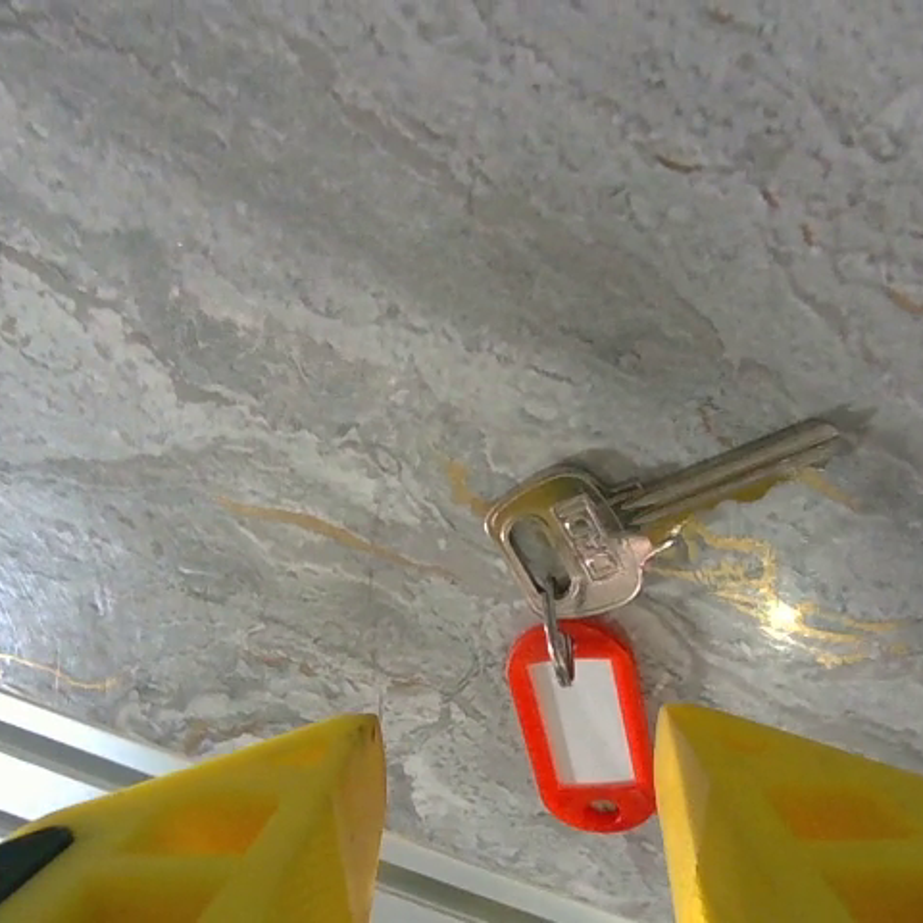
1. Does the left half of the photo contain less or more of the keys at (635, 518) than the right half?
less
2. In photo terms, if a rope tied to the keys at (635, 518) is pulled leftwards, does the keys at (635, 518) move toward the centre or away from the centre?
toward the centre
